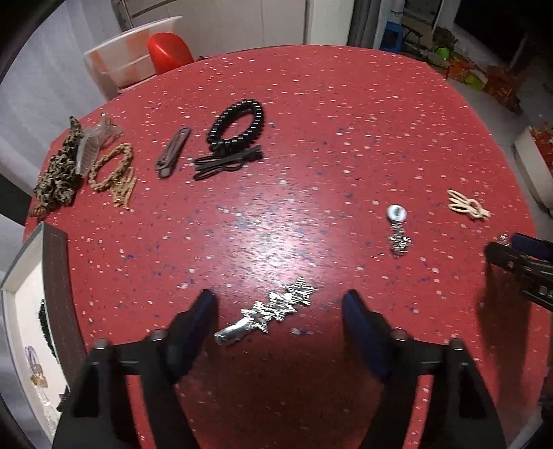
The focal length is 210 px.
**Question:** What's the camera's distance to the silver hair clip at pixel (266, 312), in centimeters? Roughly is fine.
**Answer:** about 11 centimeters

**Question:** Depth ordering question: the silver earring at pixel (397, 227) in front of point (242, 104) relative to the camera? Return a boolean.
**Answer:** true

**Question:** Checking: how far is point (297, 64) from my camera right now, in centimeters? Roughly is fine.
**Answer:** about 21 centimeters

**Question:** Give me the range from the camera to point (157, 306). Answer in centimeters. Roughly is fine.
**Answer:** about 12 centimeters

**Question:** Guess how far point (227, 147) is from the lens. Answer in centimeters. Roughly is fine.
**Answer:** about 15 centimeters

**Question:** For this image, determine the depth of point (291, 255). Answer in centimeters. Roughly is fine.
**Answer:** about 13 centimeters

